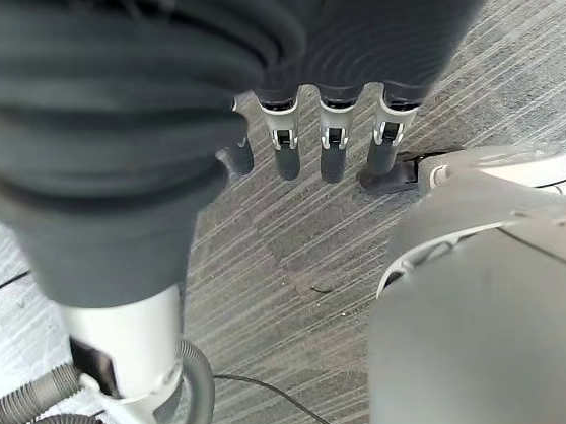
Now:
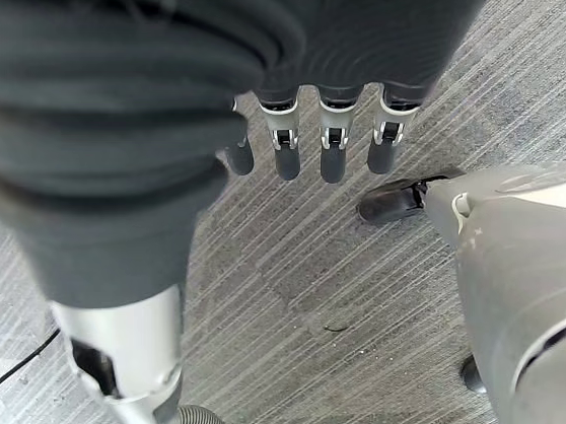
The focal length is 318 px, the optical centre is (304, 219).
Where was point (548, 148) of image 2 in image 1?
[554, 138]
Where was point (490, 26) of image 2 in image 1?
[519, 3]
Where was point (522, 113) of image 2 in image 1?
[536, 98]
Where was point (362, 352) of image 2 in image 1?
[344, 314]
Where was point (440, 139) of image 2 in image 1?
[450, 115]
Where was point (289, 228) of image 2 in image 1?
[289, 188]
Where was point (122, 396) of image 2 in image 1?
on the gripper
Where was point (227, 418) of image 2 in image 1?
[211, 360]
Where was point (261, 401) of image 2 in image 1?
[243, 348]
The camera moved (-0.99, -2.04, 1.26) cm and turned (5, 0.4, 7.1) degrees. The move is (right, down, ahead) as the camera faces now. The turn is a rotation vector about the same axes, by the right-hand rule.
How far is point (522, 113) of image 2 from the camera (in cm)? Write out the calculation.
Match in image 1: (536, 98)
Lens distortion: small
Corrected for the turn = (536, 98) rotated by (-5, -0.4, -7.1) degrees = (511, 103)
Disparity in x = 511 − 522 = -11 px
Pixels from centre = 511 − 304 = 207 px
Depth = (focal length × move right − pixels from centre × move ahead) / disparity = (318 × (-0.99) − 207 × 1.26) / (-11) = (-314.82 − 260.82) / (-11) = -575.64 / (-11) = 52.3 cm
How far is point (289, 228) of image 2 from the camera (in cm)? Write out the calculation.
Match in image 1: (289, 188)
Lens distortion: small
Corrected for the turn = (289, 188) rotated by (-5, -0.4, -7.1) degrees = (285, 218)
Disparity in y = 218 − 228 = -10 px
Pixels from centre = 218 − 219 = -1 px
Depth = (focal length × move down − pixels from centre × move ahead) / disparity = (318 × (-2.04) − (-1) × 1.26) / (-10) = (-648.72 − (-1.26)) / (-10) = -647.46 / (-10) = 64.7 cm
